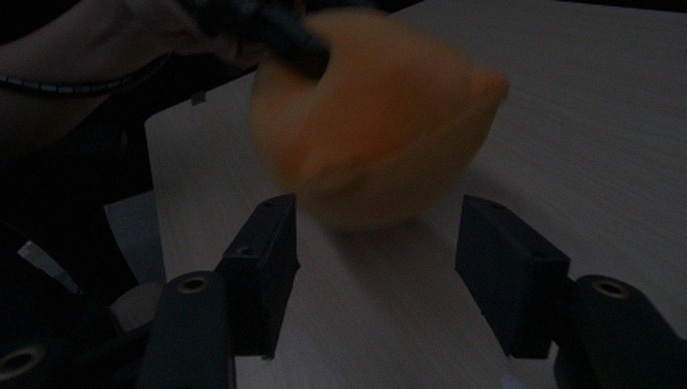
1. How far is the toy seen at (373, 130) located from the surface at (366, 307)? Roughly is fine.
around 113 millimetres
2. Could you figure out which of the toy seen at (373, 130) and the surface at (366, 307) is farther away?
the surface at (366, 307)
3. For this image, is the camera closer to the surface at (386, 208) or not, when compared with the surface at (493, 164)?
yes
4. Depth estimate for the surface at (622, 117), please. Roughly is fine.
around 287 millimetres
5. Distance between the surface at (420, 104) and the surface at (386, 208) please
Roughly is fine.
around 49 millimetres
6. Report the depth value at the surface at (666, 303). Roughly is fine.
around 176 millimetres
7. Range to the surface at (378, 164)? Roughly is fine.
around 152 millimetres
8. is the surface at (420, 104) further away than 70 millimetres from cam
yes
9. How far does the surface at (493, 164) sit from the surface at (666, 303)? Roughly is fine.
around 138 millimetres
